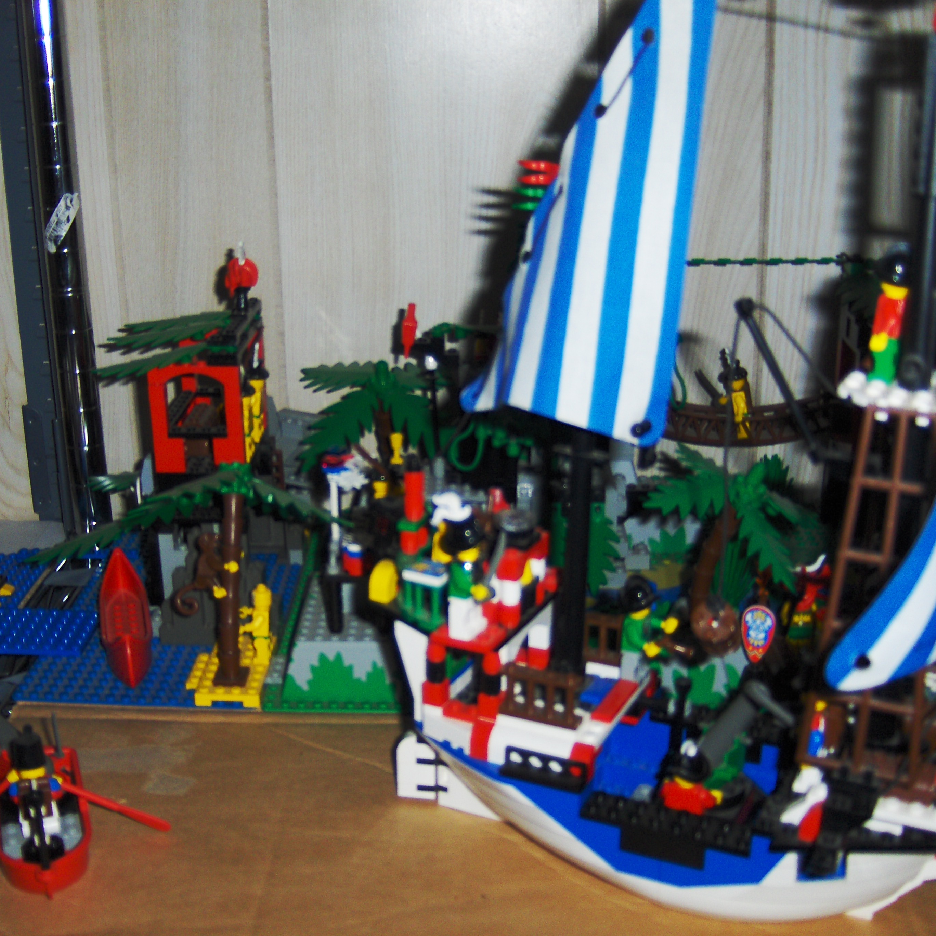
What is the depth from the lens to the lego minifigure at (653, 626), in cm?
46.3
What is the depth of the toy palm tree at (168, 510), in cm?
63.2
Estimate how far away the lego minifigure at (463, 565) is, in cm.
46.0
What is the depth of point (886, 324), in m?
0.403
